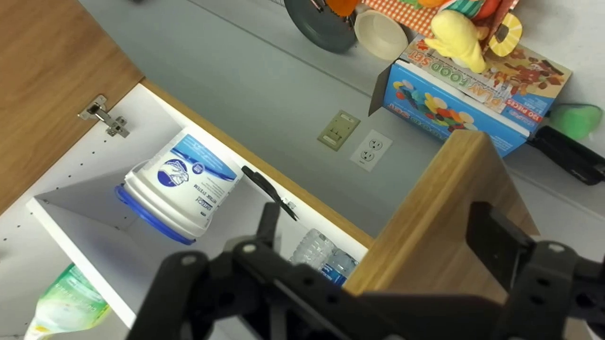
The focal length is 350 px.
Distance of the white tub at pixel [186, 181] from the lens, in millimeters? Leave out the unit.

671

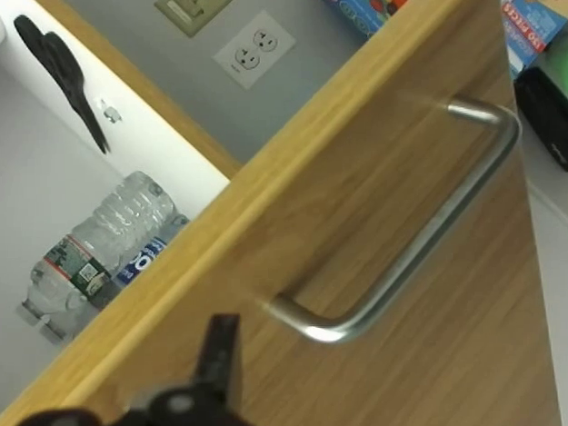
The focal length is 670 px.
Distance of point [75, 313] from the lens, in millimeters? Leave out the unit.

718

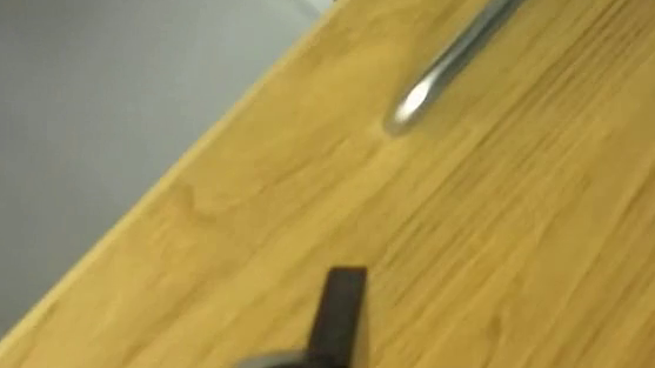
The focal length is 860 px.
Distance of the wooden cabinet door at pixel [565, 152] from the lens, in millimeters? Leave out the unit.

274

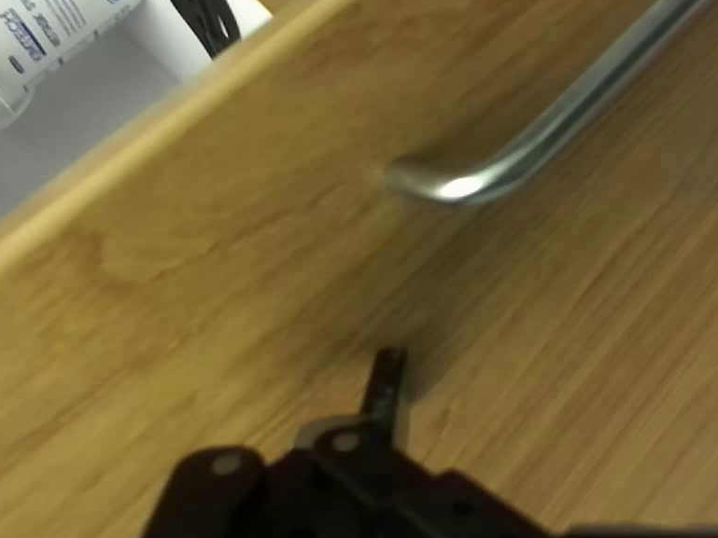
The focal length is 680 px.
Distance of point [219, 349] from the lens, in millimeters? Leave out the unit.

137

